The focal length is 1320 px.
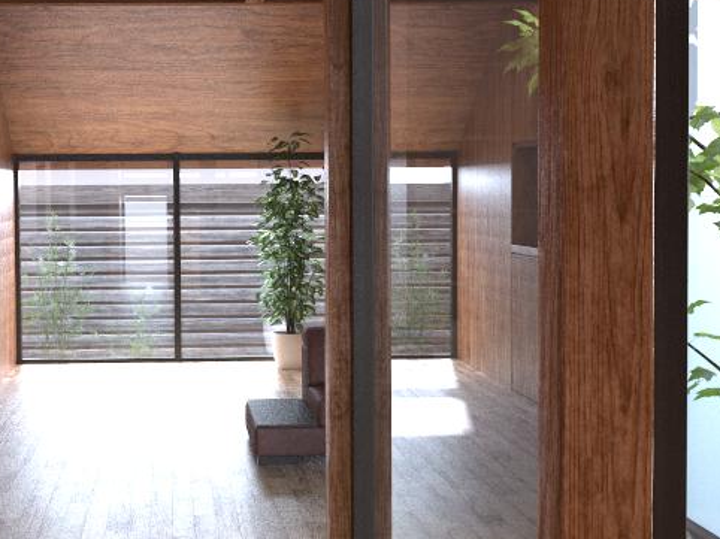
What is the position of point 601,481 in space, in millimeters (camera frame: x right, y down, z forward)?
(261, 232, 1487)

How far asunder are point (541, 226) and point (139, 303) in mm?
8428

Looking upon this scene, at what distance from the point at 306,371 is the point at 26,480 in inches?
61.5

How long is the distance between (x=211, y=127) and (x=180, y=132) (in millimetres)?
232

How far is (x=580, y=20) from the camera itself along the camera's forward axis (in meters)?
1.45

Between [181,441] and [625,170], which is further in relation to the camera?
[181,441]

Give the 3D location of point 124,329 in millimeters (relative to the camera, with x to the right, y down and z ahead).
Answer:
(-1751, 447, 9764)

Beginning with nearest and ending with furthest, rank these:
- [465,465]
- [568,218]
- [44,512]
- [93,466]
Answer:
[568,218], [465,465], [44,512], [93,466]

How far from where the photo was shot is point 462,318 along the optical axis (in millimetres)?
2346

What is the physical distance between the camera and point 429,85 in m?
2.61

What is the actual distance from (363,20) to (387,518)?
1.27 metres

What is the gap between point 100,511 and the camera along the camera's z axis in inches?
203

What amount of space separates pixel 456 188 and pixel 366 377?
1178 millimetres

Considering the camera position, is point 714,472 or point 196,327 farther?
point 196,327

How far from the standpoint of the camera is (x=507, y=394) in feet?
6.72

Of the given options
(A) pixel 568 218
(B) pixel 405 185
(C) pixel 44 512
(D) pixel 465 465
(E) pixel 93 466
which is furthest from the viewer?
(E) pixel 93 466

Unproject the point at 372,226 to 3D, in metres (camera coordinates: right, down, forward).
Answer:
(0.03, -0.11, 3.34)

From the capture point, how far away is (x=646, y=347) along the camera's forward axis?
4.87ft

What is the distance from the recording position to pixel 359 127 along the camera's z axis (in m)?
3.48

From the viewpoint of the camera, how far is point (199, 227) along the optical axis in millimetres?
9798

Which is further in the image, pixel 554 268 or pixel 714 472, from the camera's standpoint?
pixel 714 472

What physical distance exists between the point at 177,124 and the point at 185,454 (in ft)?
12.1

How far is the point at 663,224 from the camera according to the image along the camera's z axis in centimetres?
154
